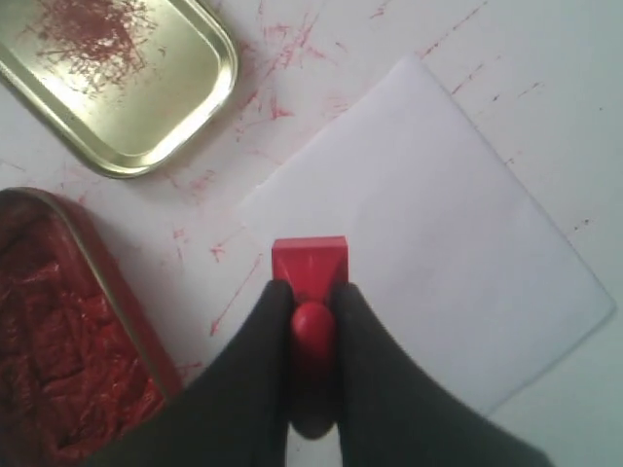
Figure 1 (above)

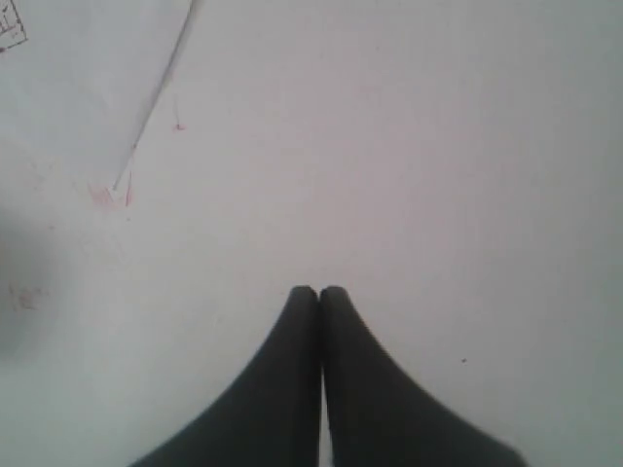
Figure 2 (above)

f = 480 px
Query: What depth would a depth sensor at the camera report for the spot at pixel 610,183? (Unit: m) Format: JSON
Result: {"value_m": 0.201}
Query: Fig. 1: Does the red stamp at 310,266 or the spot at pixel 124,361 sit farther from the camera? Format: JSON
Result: {"value": "spot at pixel 124,361"}
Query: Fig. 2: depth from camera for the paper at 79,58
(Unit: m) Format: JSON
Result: {"value_m": 0.217}
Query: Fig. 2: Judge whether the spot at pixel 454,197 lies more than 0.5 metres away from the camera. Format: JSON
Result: {"value": false}
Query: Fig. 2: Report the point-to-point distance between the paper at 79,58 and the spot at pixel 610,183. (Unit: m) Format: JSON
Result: {"value_m": 0.236}
